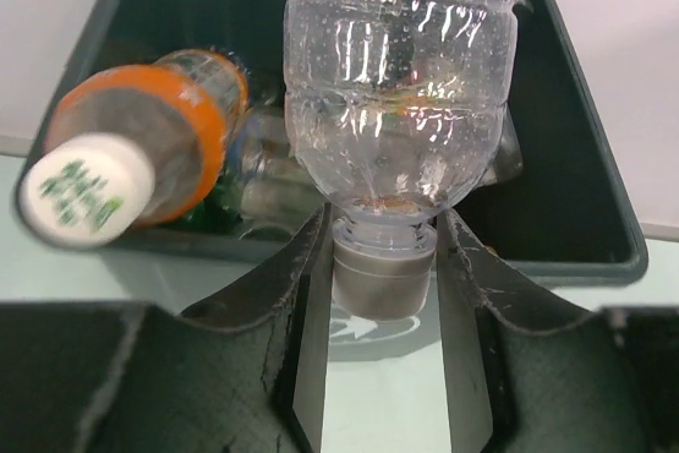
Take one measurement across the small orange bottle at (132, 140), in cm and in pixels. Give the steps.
Actual size ≈ 6.1 cm
Edge pixels: (108, 70), (161, 222)
Apparent size = sqrt((161 - 108)^2 + (222 - 70)^2) = 161 px
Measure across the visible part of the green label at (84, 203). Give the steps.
Actual size ≈ 1.9 cm
Edge pixels: (56, 175), (104, 223)
Apparent size = sqrt((104 - 56)^2 + (223 - 175)^2) = 68 px
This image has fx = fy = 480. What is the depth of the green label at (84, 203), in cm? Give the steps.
Distance = focal length * actual size / apparent size = 480 * 1.9 / 68 = 13.4 cm
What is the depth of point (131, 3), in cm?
27.7
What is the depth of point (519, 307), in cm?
7.4
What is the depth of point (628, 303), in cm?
68.7
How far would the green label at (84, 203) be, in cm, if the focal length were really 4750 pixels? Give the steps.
Distance = focal length * actual size / apparent size = 4750 * 1.9 / 68 = 132.7 cm
